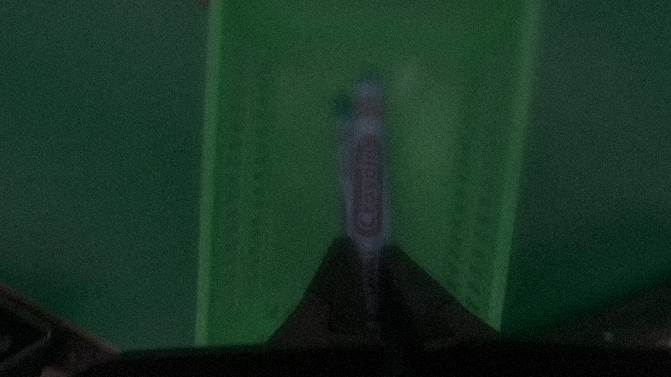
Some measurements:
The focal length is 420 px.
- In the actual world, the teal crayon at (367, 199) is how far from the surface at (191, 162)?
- 13 cm
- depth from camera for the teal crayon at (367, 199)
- 11 cm
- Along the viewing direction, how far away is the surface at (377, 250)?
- 10 cm
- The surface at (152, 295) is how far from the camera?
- 22 cm
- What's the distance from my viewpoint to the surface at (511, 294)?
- 19 cm
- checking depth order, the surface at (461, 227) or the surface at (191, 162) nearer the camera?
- The surface at (461, 227)
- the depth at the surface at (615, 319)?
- 18 cm
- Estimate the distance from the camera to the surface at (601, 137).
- 19 cm
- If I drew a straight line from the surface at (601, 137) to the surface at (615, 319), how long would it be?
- 8 cm
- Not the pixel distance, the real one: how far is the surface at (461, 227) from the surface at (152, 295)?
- 16 cm
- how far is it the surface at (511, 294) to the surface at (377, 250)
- 12 cm
